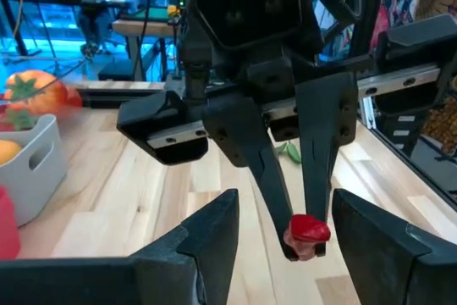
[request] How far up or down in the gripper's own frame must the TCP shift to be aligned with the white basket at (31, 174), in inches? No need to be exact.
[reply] 3 inches down.
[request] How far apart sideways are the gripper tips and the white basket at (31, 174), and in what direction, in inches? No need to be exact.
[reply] 10 inches left.
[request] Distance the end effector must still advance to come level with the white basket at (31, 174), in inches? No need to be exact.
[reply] 7 inches.
